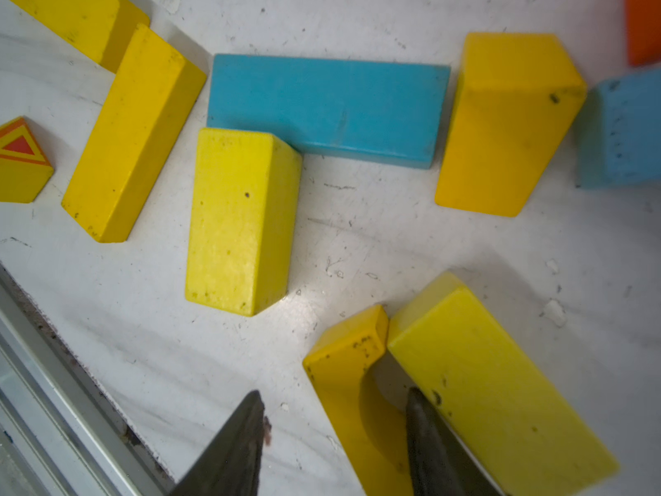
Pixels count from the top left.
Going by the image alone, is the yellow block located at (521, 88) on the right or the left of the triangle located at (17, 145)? right
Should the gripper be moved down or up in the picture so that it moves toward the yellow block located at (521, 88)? up
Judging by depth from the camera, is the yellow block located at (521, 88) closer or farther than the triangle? closer
